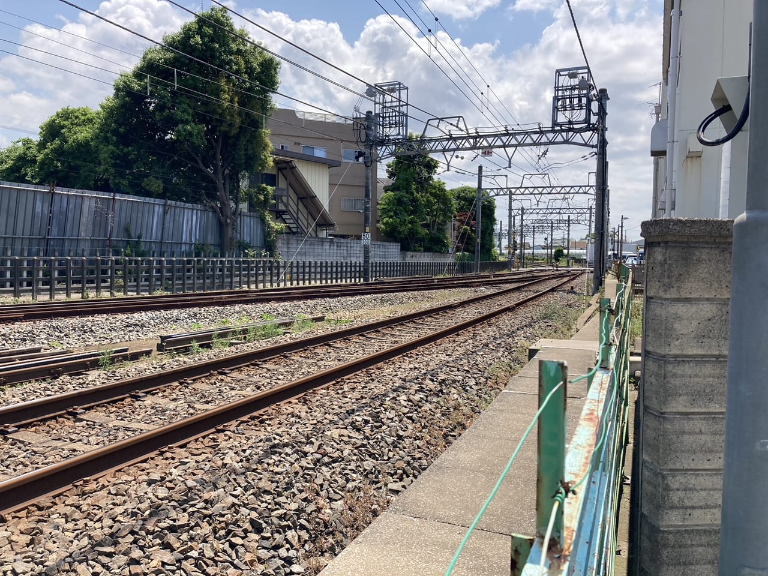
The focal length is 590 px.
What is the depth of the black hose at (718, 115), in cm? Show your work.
Edge pixels: (697, 139), (749, 102)
True size ≈ 30.3 cm
Size in the image = √((749 − 697)² + (139 − 102)²) = 64 px
Distance = focal length × true size / size in the image = 590 × 30.3 / 64 = 279.3 cm
